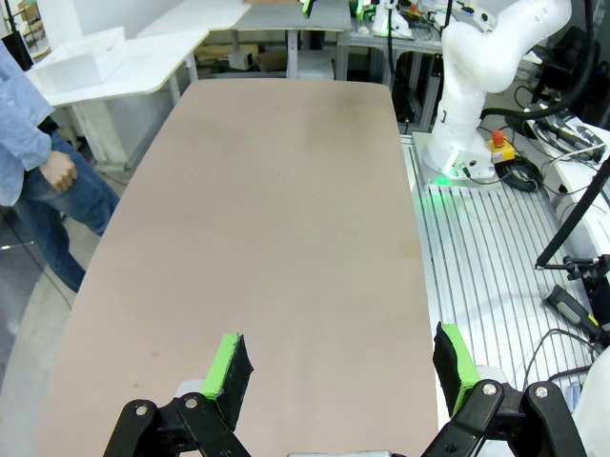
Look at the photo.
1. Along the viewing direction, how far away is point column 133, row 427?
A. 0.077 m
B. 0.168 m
A
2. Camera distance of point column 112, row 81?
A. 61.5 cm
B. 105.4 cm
B
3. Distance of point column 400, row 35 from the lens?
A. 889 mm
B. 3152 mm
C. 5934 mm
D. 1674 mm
D
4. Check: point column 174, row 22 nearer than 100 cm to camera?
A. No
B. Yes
A
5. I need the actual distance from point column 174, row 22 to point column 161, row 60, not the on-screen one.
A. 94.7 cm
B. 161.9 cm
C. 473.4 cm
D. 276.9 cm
A
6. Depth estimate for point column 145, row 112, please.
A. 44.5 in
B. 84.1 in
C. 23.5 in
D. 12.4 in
B
